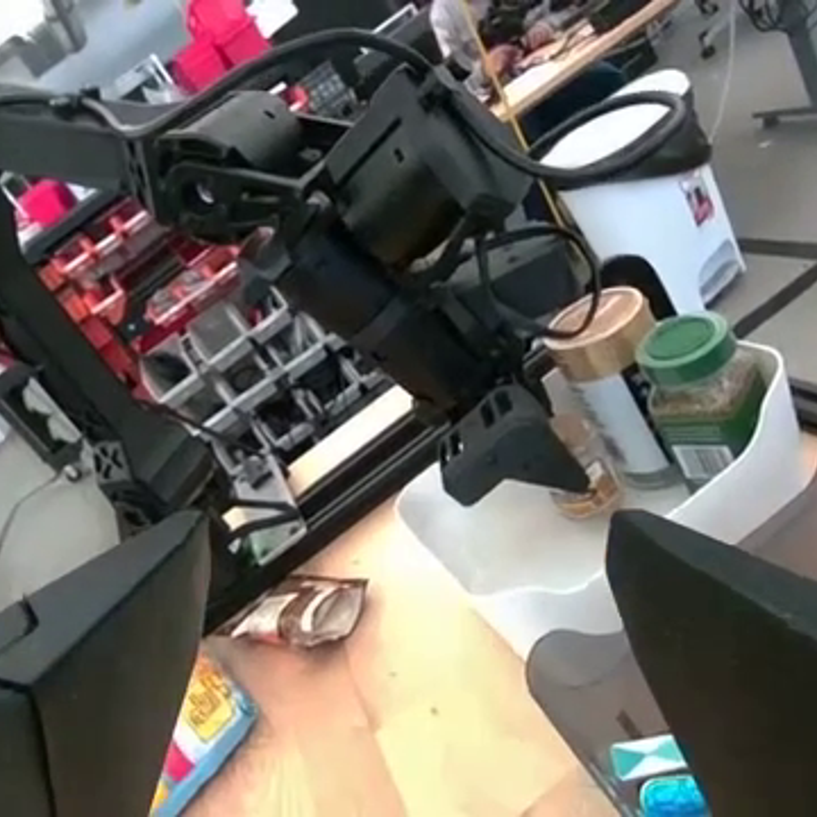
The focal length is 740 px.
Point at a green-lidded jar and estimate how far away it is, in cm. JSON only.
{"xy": [704, 398], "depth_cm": 35.1}
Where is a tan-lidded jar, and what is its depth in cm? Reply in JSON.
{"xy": [600, 391], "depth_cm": 41.0}
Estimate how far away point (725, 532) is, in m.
0.356
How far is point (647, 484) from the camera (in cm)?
43.6
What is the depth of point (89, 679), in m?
0.067
